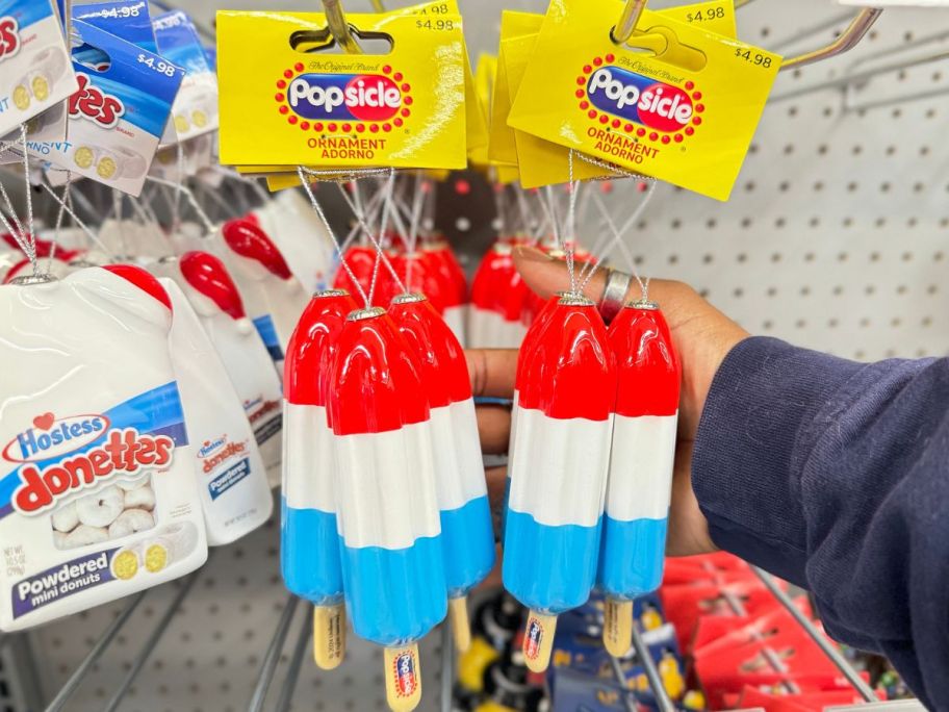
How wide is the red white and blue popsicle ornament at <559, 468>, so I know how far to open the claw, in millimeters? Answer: About 33 millimeters.
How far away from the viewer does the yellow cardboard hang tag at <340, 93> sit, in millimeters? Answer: Maybe 250 millimeters.
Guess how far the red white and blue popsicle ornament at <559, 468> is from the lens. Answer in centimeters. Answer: Close to 25.5 centimeters.
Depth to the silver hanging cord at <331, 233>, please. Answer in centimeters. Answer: Its depth is about 26.4 centimeters.
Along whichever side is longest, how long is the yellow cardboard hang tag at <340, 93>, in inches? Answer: It's 3.2 inches long.
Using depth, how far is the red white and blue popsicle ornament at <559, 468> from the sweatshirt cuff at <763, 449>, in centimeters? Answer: approx 7.9 centimeters
